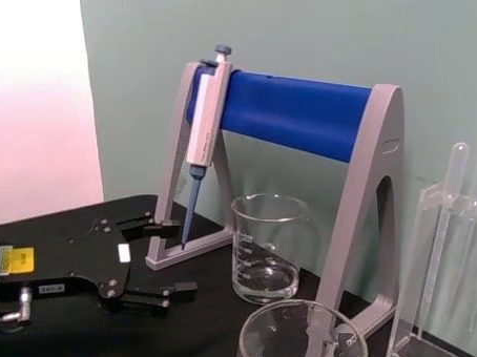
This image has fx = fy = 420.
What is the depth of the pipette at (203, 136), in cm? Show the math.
Actual span ≈ 23.8 cm
Edge pixels: (183, 247), (221, 45)
Apparent span = sqrt((221 - 183)^2 + (247 - 45)^2) = 206 px
Distance = focal length * actual span / apparent span = 420 * 23.8 / 206 = 48.5 cm
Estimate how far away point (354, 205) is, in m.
0.365
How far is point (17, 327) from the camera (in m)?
0.313
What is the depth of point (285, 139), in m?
0.422
